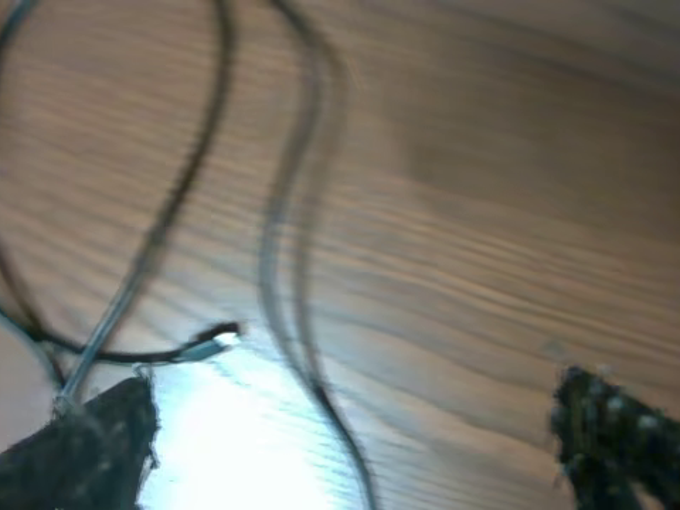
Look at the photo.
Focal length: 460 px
the spot at pixel (210, 289) depth estimate: 238 mm
distance from camera to the spot at pixel (167, 255): 238 mm
estimated depth of the spot at pixel (530, 101): 215 mm
the spot at pixel (108, 251) distance from lens: 242 mm
camera depth of the spot at pixel (146, 336): 243 mm
direct distance the spot at pixel (125, 247)–the spot at pixel (162, 298): 33 mm
sensor-to-spot at pixel (162, 298) distance: 240 mm
